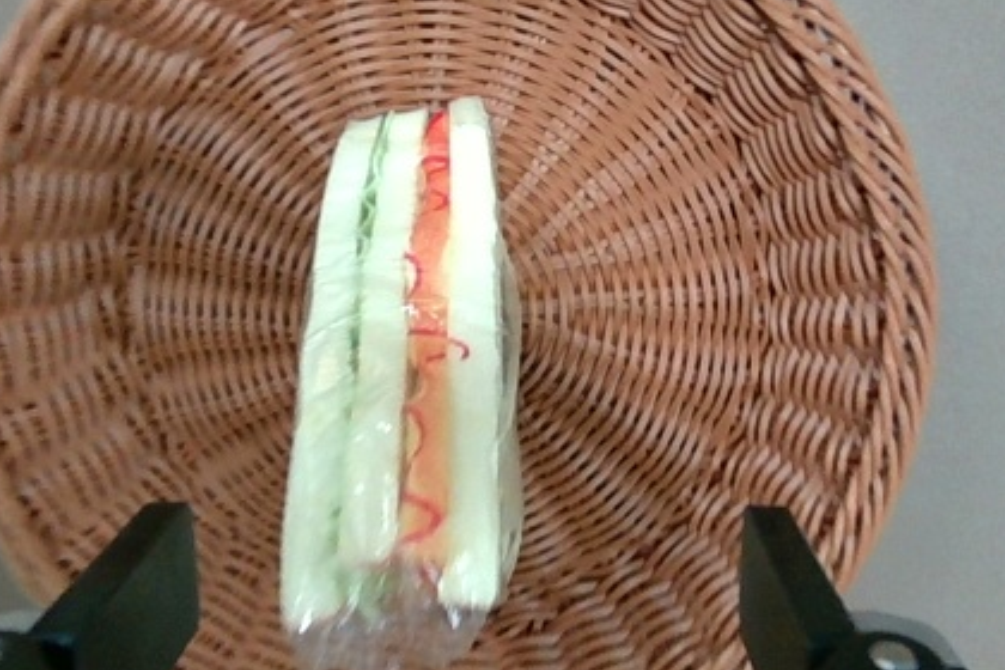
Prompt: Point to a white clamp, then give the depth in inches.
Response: Not visible.

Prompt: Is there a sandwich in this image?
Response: Yes.

